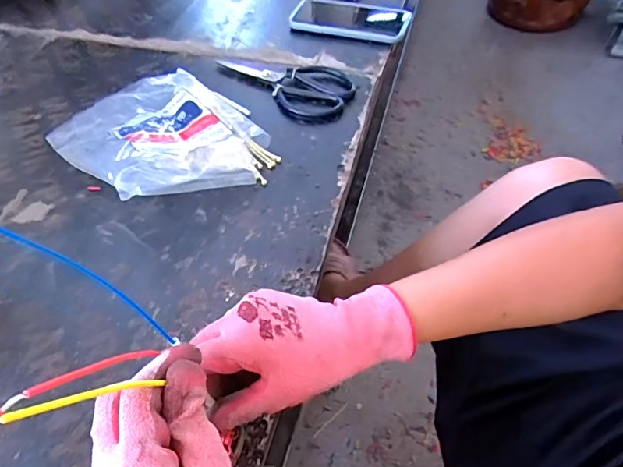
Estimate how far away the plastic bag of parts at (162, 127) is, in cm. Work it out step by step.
Endpoints: (49, 145), (255, 122)
True span ≈ 24.1 cm
Span in pixels = √((255 − 49)² + (145 − 122)²) = 207 px
Focal length ≈ 460 px
Depth = focal length × true span / span in pixels = 460 × 24.1 / 207 = 53.6 cm
